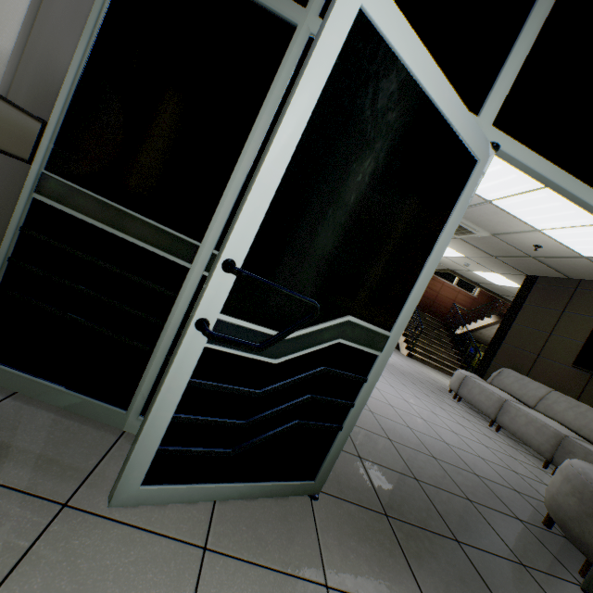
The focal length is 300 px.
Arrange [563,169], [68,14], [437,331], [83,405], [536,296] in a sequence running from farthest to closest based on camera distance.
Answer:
[437,331] → [536,296] → [563,169] → [83,405] → [68,14]

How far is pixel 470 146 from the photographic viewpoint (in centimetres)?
134

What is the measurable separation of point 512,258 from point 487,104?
6.36m

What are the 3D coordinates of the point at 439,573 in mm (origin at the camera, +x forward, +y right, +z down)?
(1475, 712, 1376)

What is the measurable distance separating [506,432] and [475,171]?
6094mm

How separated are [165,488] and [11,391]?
0.87m

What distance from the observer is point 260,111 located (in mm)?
1289

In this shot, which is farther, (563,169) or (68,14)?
(563,169)

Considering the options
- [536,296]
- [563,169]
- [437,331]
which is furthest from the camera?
[437,331]

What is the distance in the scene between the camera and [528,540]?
2.17 m

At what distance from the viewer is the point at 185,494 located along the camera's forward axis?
1182 millimetres

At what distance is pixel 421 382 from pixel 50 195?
693 cm

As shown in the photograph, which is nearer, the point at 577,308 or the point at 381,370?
the point at 381,370

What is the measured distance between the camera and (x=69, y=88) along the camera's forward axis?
3.96 feet

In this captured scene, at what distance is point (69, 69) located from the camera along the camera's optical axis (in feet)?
3.93

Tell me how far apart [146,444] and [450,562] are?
1.71m

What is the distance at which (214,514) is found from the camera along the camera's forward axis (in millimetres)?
1217

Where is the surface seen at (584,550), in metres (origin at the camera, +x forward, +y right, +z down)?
(2.04, 1.98, 1.75)

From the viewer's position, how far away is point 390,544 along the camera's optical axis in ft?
4.95

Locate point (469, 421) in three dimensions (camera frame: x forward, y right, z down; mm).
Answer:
(5051, 2944, 2123)

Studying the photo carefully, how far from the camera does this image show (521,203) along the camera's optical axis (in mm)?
4250

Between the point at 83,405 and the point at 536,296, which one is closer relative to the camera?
the point at 83,405

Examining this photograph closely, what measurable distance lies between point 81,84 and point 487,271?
930cm
